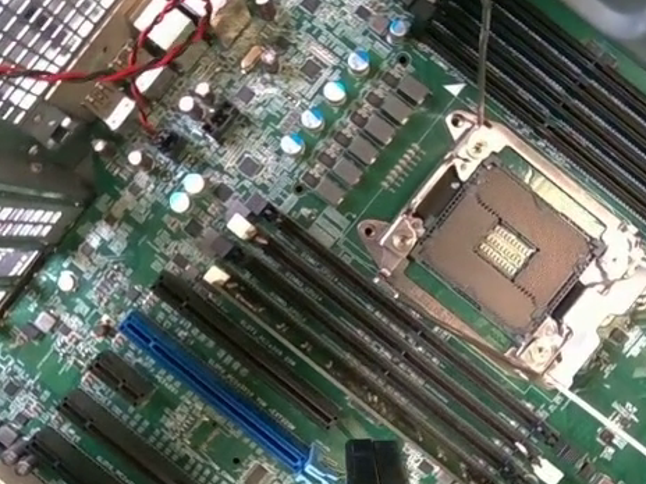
- Based on the photo, is the square metal processor socket too wide to grip with fingers that open to 3 centimetres?
A. Yes
B. No
- A
- Picture the camera frozen in place: which way must the square metal processor socket move to reach the horizontal centre of the image?
A. right
B. left
- B
